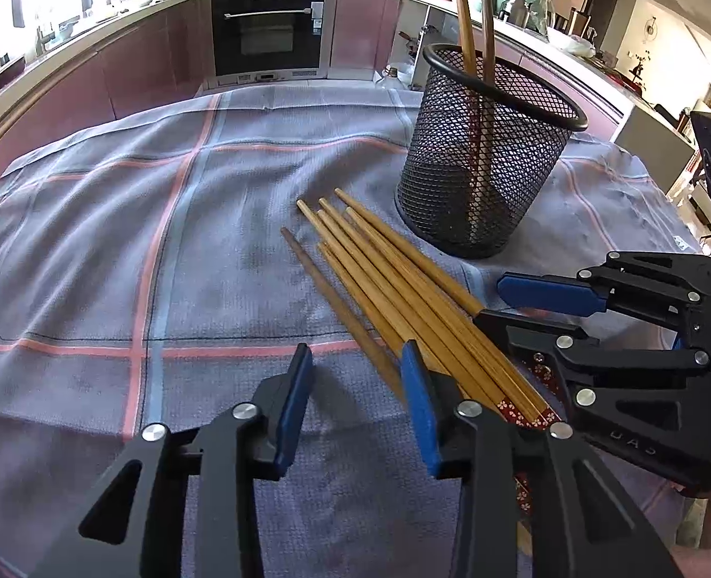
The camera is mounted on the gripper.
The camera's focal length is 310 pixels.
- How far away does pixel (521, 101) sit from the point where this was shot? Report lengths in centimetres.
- 9.0 centimetres
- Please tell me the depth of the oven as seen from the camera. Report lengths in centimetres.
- 150.4 centimetres
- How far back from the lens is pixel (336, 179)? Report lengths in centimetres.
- 18.9 centimetres
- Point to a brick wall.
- No brick wall in this image
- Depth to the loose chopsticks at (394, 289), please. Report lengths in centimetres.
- 15.0 centimetres
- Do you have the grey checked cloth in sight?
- Yes
